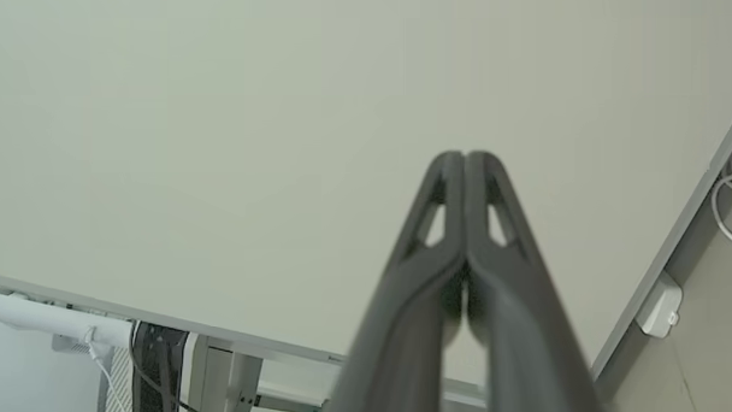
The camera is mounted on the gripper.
> Length of the straight line joining the white box near column 24, row 365 and the surface at column 146, row 294? A rough figure will do. Tell me briefly.
Approximately 61cm.
> What's the camera depth reading for the white box near column 24, row 365? A rough figure will do. Tell me briefly.
146cm.
> What depth does the camera see the surface at column 556, row 212 at? A rough figure will do. Tell me briefly.
Roughly 84cm from the viewpoint.
> Which of the surface at column 461, row 56 and the surface at column 146, row 294 is at the front, depth-wise? Tell me briefly.
The nearer one is the surface at column 461, row 56.
